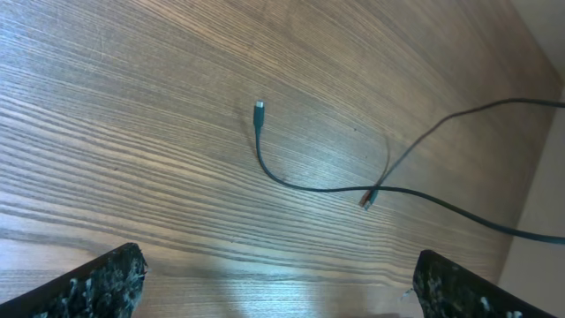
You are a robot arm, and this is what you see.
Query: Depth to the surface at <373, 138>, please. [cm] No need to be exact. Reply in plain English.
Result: From the lens, the surface at <373, 138> is about 47 centimeters away.
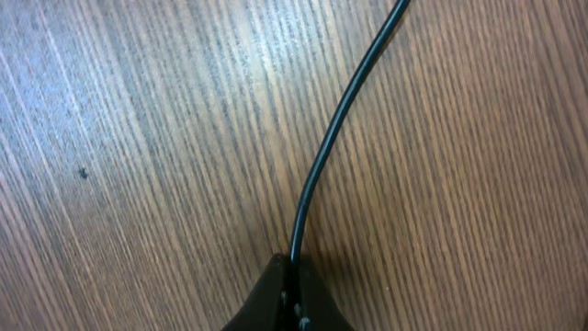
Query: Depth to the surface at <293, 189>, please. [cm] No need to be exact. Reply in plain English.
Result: From the lens, the surface at <293, 189> is about 10 centimeters away.
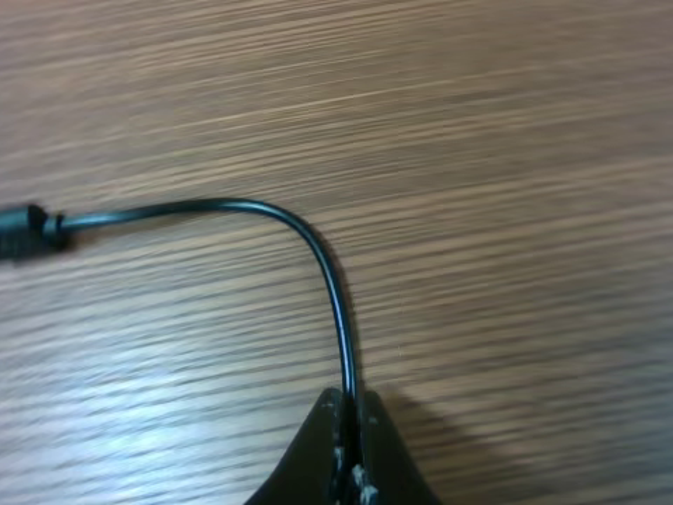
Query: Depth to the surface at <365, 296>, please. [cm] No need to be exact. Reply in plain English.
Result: From the lens, the surface at <365, 296> is about 11 centimeters away.
